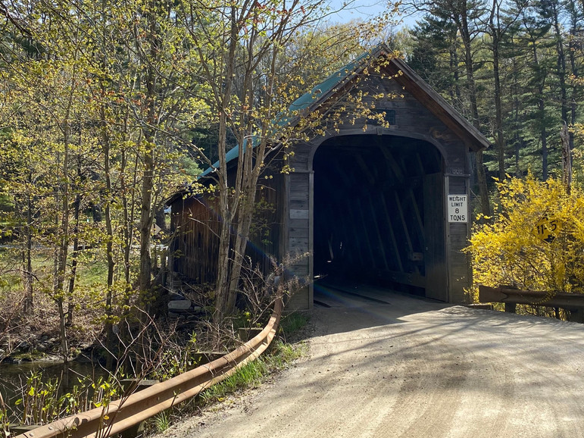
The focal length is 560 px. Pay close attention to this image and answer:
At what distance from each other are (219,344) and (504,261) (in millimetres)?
6734

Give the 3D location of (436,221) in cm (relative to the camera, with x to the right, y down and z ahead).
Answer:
(328, 5, 1264)

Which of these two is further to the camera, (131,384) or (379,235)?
(379,235)

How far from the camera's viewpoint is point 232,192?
431 inches

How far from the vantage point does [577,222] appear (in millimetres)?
10116

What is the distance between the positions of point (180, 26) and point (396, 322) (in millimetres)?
6726

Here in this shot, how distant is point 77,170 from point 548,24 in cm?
2946

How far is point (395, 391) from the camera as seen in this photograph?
217 inches

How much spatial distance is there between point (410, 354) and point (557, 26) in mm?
30967

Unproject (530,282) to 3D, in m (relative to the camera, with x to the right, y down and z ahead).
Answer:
(4.74, 1.25, 11.14)

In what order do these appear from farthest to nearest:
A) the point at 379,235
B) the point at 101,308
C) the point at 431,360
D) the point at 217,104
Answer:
the point at 379,235 > the point at 101,308 > the point at 217,104 > the point at 431,360

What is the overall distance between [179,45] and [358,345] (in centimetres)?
653

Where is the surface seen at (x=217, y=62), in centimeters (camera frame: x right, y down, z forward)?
(-137, -285, 999)

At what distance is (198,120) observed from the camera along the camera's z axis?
507 inches

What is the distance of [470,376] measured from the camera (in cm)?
595

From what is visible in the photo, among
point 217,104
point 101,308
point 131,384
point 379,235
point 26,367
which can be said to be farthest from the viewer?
point 379,235

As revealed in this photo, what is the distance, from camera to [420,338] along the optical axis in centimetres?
834

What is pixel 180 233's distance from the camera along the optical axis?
44.7ft

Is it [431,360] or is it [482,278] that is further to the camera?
[482,278]

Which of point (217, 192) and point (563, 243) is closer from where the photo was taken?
point (563, 243)

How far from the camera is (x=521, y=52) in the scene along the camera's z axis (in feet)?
104

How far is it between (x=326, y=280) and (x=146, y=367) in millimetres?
12495

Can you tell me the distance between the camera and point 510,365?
6396mm
